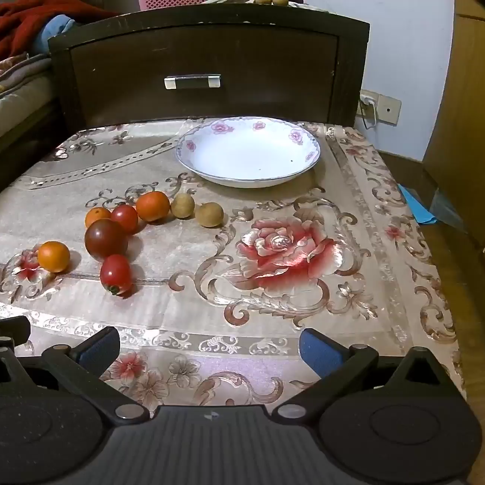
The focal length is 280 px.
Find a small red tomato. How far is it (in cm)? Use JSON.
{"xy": [125, 218], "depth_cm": 25.9}
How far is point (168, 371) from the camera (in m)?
0.18
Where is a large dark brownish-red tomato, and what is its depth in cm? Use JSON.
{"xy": [106, 239], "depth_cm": 22.4}
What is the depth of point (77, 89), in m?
0.38
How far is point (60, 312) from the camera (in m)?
0.21
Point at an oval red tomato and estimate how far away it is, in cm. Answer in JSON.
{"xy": [115, 274], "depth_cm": 20.9}
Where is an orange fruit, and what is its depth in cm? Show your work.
Position in the image: (153, 206)
Opposite edges: (136, 211), (169, 201)
Apparent size = sqrt((169 - 136)**2 + (211 - 201)**2) = 34 px
Real size ~ 3.4 cm
Depth = focal length * real size / apparent size = 280 * 3.4 / 34 = 28.0 cm
